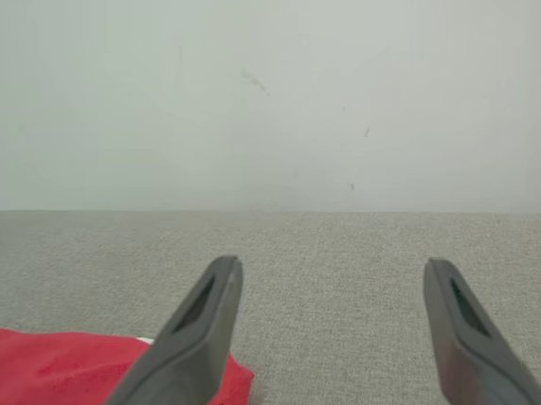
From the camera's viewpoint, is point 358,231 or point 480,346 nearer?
point 480,346

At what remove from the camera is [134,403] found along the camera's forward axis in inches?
2.96

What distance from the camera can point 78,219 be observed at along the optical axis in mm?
554

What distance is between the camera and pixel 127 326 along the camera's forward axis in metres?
0.34

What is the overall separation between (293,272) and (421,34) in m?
0.39

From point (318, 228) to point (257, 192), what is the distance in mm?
351

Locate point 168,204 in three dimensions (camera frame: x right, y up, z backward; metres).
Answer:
(-0.176, -0.004, -0.844)

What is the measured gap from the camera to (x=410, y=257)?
0.37 metres

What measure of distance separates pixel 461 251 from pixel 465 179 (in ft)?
1.11

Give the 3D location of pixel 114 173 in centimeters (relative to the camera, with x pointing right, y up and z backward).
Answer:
(-26.6, 5.0, -84.5)

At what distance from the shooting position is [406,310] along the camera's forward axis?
12.20 inches

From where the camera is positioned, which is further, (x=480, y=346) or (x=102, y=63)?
(x=102, y=63)

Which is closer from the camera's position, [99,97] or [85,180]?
[99,97]

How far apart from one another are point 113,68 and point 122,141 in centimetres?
12.1

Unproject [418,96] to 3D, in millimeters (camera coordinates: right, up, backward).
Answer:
(204, 149, -627)

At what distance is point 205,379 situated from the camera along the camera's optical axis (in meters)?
0.09

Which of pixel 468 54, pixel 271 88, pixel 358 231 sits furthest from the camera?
pixel 271 88

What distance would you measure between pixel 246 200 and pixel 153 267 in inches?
15.66

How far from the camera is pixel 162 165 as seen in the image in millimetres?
808

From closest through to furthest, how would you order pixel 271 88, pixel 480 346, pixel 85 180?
pixel 480 346, pixel 271 88, pixel 85 180

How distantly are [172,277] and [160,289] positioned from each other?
16mm

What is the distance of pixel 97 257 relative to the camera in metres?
0.44

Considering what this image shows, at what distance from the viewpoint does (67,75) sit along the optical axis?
2.527 ft
